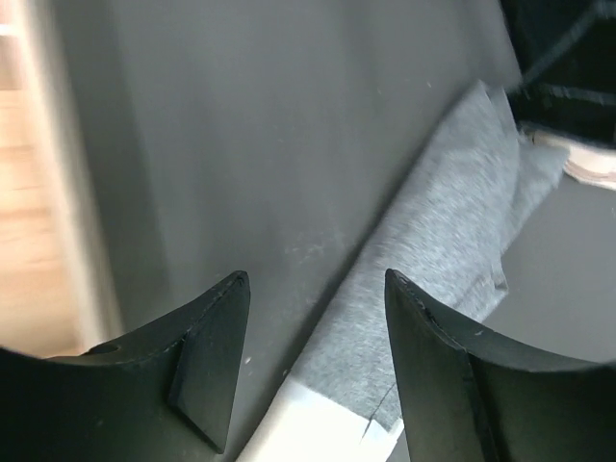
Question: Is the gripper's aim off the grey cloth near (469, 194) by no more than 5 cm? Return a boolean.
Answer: false

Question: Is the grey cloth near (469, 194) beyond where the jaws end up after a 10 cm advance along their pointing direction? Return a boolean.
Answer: false

